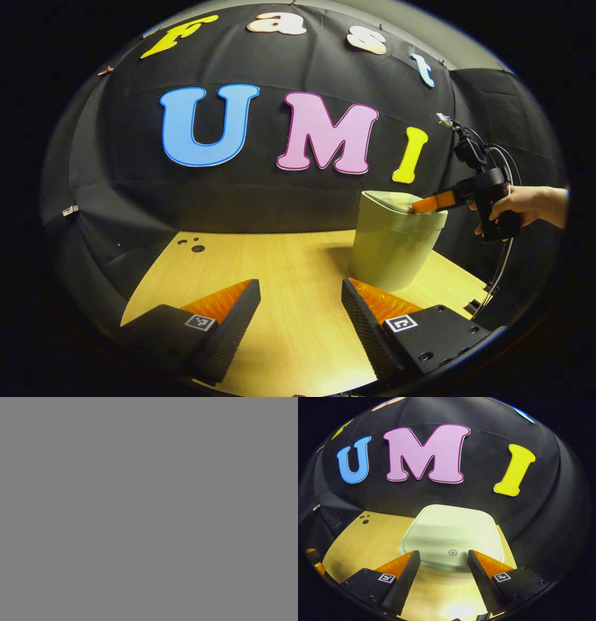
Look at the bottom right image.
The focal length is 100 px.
[INFO] distance from camera to the surface at (382, 567): 0.077 metres
[INFO] the closed lid seen at (455, 533) range from camera: 0.196 metres
[INFO] farther one between the surface at (393, 542) and the surface at (378, 513): the surface at (378, 513)
[INFO] distance from the surface at (457, 512) to the surface at (393, 542): 0.402 metres
